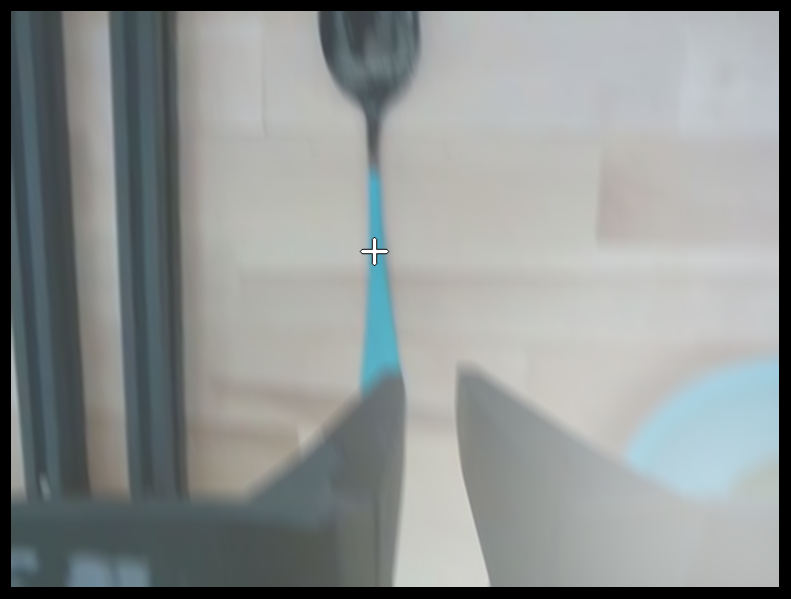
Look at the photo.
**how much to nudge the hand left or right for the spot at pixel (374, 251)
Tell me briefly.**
Roughly 1.1 cm to the left.

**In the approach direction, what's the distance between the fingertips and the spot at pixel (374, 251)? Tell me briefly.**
12.9 cm from the fingertips.

